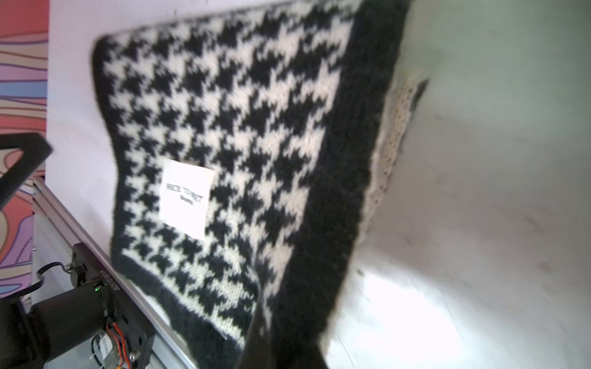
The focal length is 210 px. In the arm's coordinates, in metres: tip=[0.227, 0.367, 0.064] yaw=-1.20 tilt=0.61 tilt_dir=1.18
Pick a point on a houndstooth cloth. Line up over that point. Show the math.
Houndstooth cloth: pixel (247, 94)
Going straight down, the gripper lands at: (323, 259)
Offset right in the image ~ -0.035 m
Offset up in the image ~ 0.097 m
Image right, in the arm's axes = (cos(yaw), sin(yaw)) = (cos(-1.20), sin(-1.20)) = (0.362, -0.932)
Image up, in the arm's axes = (-sin(yaw), cos(yaw)) = (0.932, 0.362)
Move = offset right * image right + offset up * image up = -0.035 * (0.362, -0.932) + 0.097 * (0.932, 0.362) = (0.078, 0.068) m
New position = tip + move = (0.227, 0.367) + (0.078, 0.068) = (0.305, 0.435) m
Length of the move = sqrt(0.078**2 + 0.068**2) = 0.103 m
Lined up before the move (within 0.02 m)? 0.103 >= 0.02, so no
